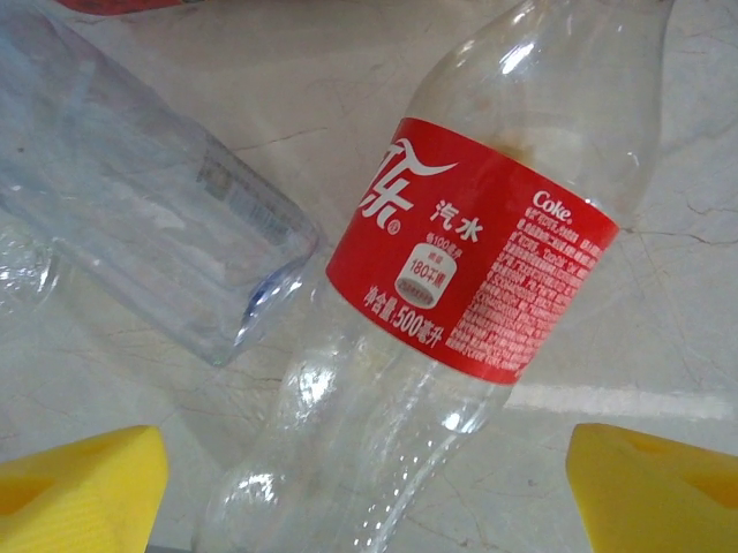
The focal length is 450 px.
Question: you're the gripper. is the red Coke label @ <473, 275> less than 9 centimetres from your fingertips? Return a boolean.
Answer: true

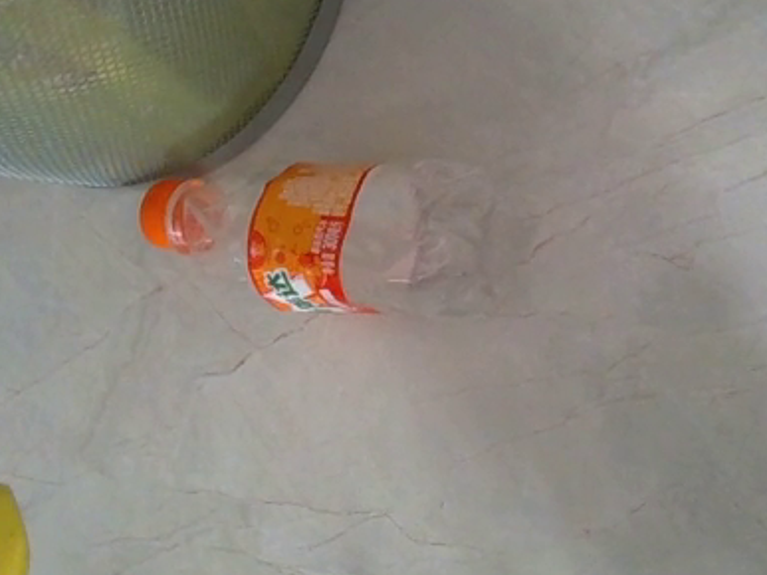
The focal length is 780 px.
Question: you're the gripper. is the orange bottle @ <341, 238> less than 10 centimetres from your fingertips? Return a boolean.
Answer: false

